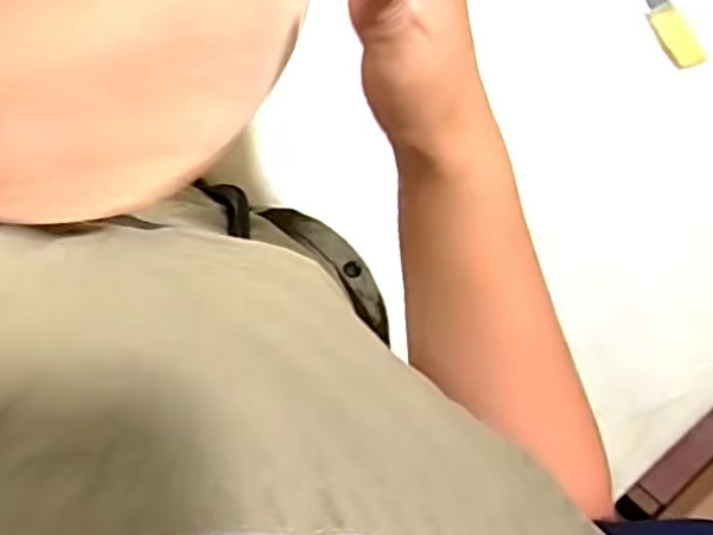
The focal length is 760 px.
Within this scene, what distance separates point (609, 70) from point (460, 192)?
31.2cm

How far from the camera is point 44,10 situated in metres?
0.211

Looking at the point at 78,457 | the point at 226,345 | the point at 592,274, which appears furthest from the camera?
the point at 592,274

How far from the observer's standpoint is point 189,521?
6.53 inches

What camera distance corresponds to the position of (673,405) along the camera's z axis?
618 mm

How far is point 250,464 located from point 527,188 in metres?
0.451

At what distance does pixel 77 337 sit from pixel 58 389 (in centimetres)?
1.7

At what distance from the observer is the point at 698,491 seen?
0.845 meters

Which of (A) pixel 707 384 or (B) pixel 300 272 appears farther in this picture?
(A) pixel 707 384

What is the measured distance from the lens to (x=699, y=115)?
1.842 feet

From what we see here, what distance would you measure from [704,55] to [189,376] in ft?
1.582

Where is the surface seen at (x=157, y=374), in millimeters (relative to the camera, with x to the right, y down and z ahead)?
(-50, 26, 189)

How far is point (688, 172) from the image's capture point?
0.573 meters

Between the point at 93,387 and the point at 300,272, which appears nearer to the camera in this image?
the point at 93,387

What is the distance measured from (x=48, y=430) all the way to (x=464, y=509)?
10.4 centimetres

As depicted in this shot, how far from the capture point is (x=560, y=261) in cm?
59.7

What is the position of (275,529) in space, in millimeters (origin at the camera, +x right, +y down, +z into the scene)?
(-19, 56, 172)

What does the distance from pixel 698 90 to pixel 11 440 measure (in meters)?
0.518

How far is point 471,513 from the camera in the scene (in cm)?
20.7

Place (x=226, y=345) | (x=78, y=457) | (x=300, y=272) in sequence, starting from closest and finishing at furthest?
(x=78, y=457), (x=226, y=345), (x=300, y=272)

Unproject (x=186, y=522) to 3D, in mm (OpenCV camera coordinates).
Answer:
(-37, 53, 165)

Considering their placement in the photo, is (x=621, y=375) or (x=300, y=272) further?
(x=621, y=375)

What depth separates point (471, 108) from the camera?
11.15 inches
